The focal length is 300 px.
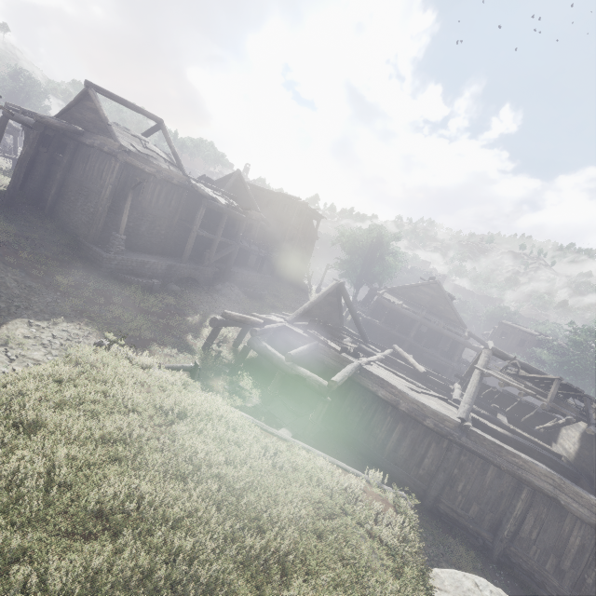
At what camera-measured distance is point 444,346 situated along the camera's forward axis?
42.2 m

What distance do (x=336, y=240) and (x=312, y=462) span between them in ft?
121

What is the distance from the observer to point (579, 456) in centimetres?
1252

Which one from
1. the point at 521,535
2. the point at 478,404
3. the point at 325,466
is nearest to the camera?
the point at 325,466

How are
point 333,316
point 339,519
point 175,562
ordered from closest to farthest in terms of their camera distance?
point 175,562, point 339,519, point 333,316

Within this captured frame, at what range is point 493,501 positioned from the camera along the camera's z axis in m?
10.8

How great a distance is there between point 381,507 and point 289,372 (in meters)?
7.24

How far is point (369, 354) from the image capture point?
59.9 feet

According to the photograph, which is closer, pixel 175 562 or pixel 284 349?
pixel 175 562

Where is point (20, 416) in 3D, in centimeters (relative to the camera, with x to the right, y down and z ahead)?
(-403, 173, 434)

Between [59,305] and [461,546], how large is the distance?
59.0 feet

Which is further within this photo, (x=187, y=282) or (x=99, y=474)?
(x=187, y=282)

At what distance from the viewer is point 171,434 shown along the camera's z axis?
512 centimetres

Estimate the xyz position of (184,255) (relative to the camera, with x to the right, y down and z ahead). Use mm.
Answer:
(-8140, -3048, 21438)

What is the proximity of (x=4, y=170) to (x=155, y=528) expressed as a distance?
133ft

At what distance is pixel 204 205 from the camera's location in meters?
21.1

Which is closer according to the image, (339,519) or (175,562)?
(175,562)

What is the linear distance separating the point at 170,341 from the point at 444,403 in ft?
44.1

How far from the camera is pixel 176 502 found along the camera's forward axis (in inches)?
155

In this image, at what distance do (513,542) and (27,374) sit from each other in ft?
49.7

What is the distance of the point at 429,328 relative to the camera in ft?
92.6

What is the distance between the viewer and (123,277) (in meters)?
17.1

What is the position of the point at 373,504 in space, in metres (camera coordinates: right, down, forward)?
(1.50, 4.08, 5.90)
